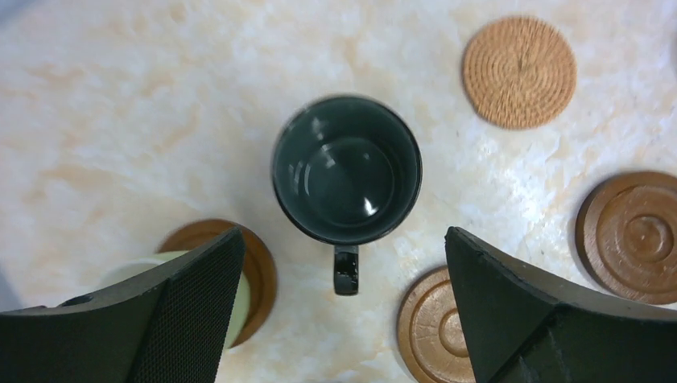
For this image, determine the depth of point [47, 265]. 31.1 centimetres or so.
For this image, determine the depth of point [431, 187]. 29.8 centimetres or so.
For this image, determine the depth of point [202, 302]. 10.6 centimetres or so.
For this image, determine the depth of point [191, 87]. 31.6 centimetres or so.
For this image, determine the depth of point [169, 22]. 32.2 centimetres or so.
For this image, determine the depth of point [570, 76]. 29.6 centimetres or so.
